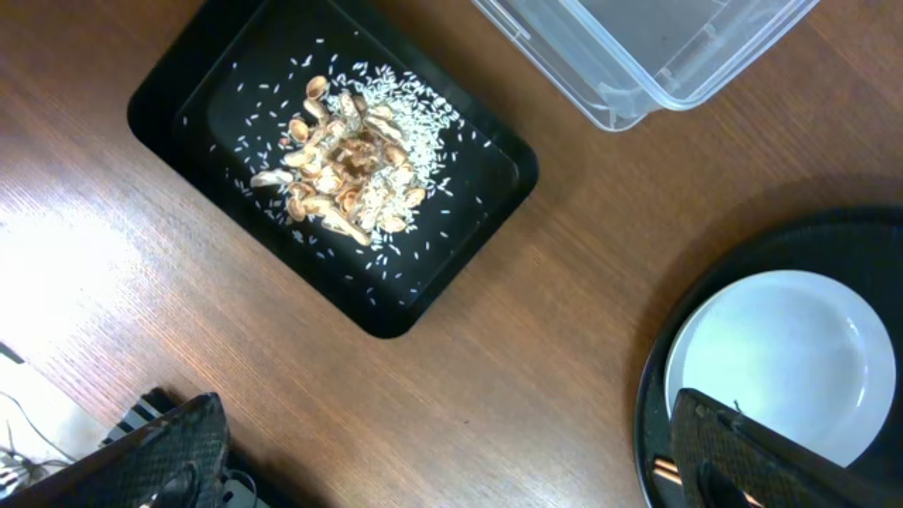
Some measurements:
Horizontal alignment with the plate at (x=782, y=350) requires moving which way, left or right? Answer in JSON.
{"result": "right"}
Distance of the round tray at (x=841, y=244) from the gripper fingertips (millimetres)? Answer in JSON.
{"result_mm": 432}
In the direction the gripper is pointing, how far off is the plate at (x=782, y=350) (millimetres)? Answer in JSON.
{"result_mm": 240}
